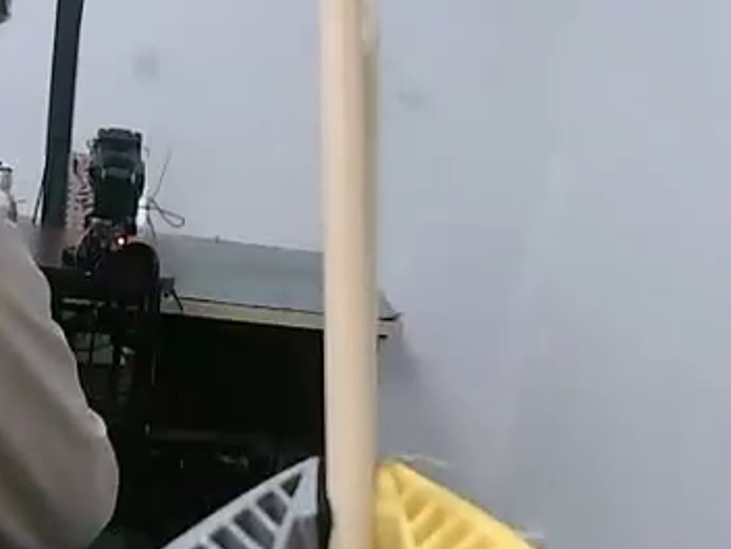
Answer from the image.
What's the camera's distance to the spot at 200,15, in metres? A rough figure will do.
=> Around 1.73m.
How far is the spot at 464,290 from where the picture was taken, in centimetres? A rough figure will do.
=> The spot at 464,290 sits about 161cm away.
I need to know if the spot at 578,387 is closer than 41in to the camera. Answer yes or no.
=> no
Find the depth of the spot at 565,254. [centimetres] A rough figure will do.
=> I'd estimate 140cm.
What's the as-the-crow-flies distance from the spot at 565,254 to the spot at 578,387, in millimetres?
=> ~199mm
